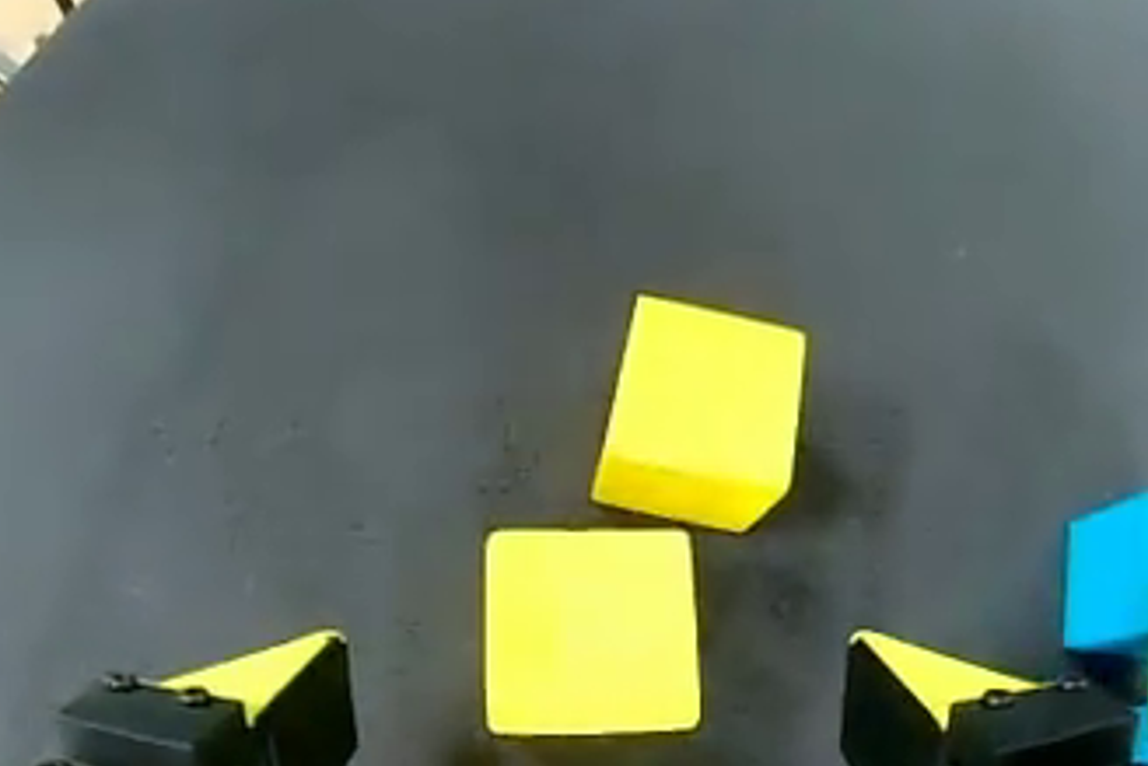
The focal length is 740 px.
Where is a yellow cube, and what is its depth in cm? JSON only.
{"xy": [596, 631], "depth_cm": 10.0}
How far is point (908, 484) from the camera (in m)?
0.148
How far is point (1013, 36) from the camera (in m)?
0.226
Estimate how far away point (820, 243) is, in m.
0.171
